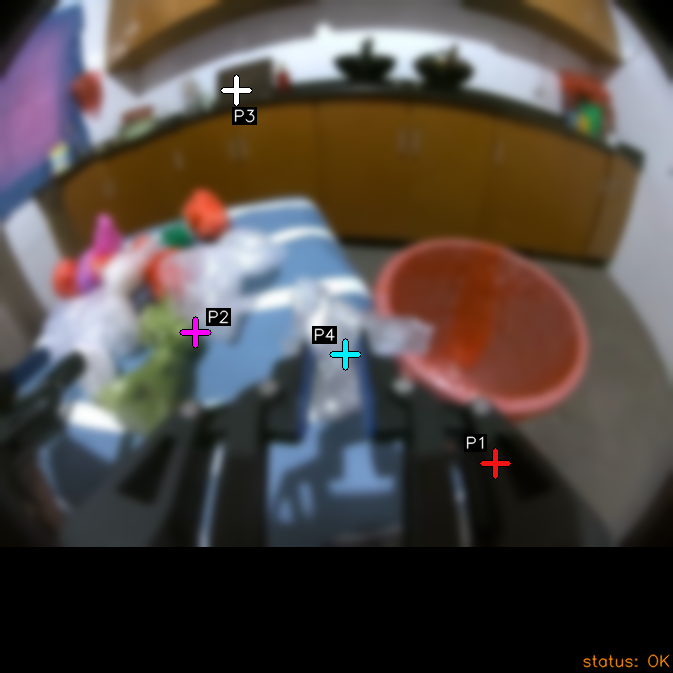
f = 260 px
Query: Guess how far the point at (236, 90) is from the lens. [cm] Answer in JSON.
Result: {"result_cm": 126.0}
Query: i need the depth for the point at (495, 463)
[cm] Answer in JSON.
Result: {"result_cm": 4.2}
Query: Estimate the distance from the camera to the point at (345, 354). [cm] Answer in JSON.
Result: {"result_cm": 11.8}
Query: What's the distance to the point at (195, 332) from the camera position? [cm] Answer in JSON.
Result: {"result_cm": 20.9}
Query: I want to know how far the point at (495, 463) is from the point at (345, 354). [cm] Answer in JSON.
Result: {"result_cm": 8.4}
